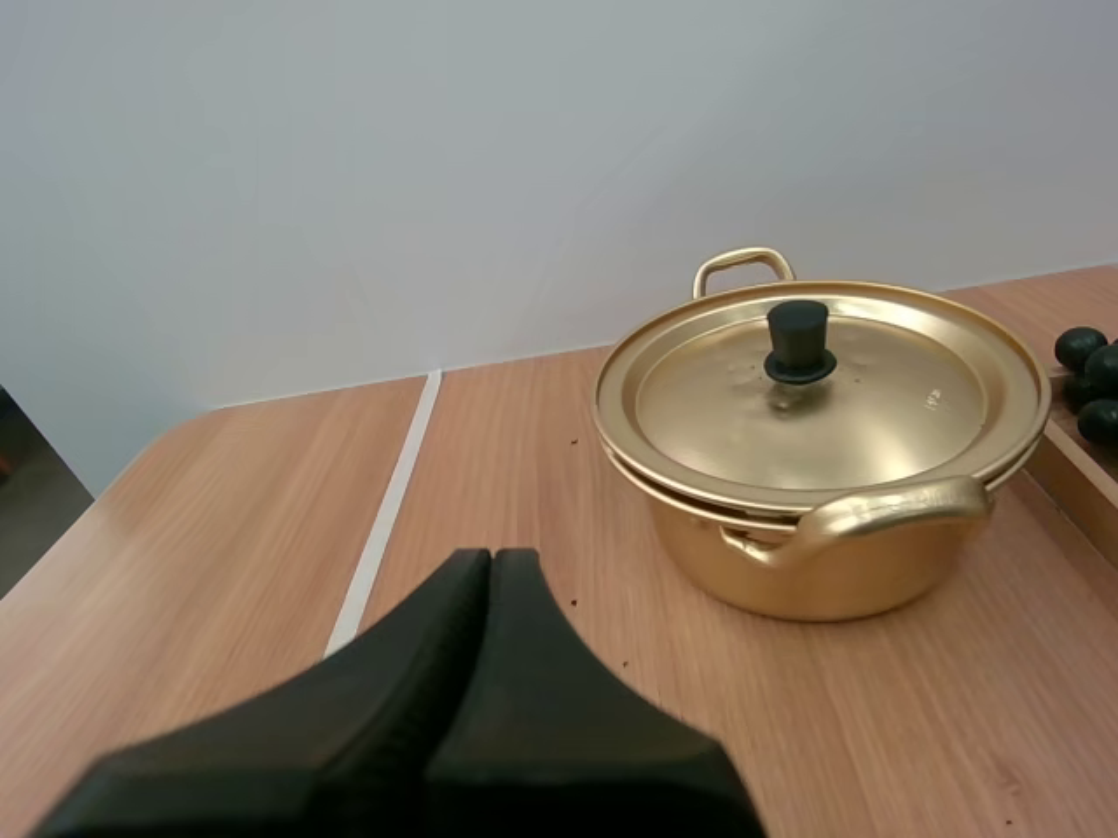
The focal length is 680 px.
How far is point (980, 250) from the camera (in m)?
0.45
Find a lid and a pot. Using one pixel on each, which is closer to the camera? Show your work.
Lid: at (746, 405), depth ≈ 26.2 cm
Pot: at (821, 449), depth ≈ 23.5 cm
Depths: 23.5 < 26.2
Closer: pot
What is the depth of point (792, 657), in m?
0.25
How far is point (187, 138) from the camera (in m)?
0.42
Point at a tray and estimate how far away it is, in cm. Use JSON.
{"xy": [1076, 472], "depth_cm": 27.1}
